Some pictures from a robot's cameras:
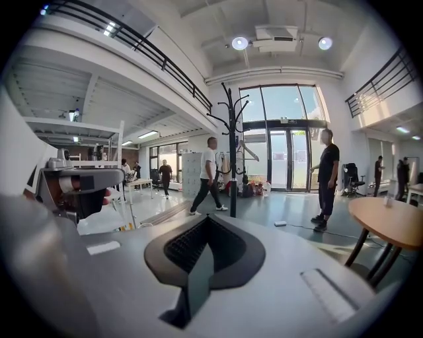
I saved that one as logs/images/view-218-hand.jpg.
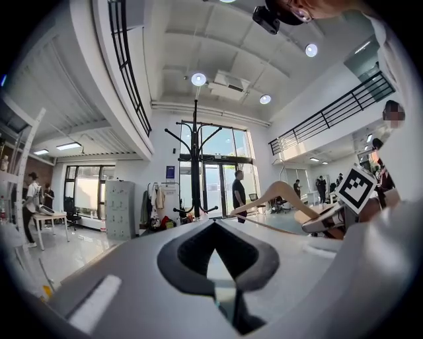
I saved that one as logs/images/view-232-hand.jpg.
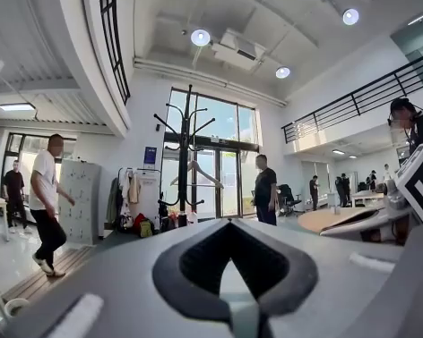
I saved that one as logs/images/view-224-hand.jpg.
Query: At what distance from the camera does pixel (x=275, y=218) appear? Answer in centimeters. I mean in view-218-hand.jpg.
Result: 162 cm
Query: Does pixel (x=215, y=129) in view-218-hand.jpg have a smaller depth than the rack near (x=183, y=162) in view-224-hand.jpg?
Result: no
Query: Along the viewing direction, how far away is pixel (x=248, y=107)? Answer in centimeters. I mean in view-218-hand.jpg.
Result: 354 cm
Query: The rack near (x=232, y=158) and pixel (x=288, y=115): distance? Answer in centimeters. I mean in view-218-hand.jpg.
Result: 393 cm
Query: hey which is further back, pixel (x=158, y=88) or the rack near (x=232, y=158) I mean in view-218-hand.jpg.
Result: pixel (x=158, y=88)
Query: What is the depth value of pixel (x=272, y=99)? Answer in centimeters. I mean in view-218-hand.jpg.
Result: 313 cm
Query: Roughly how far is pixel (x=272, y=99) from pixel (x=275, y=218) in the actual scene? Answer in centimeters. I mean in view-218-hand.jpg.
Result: 408 cm
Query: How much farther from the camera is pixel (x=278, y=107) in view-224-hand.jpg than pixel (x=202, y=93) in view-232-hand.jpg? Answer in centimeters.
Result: 118 cm
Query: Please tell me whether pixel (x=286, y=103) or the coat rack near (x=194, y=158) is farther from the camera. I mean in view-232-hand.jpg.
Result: pixel (x=286, y=103)
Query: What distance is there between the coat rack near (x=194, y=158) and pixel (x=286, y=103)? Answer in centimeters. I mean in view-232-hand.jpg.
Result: 572 cm
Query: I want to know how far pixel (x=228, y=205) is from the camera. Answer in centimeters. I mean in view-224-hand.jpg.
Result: 431 cm
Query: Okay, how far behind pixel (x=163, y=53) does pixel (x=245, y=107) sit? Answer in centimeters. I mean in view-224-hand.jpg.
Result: 136 cm
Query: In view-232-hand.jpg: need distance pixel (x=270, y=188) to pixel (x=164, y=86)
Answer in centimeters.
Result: 549 cm
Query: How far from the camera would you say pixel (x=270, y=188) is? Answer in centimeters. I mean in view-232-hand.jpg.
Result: 29 cm
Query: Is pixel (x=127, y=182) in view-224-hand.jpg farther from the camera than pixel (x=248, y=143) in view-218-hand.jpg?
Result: no
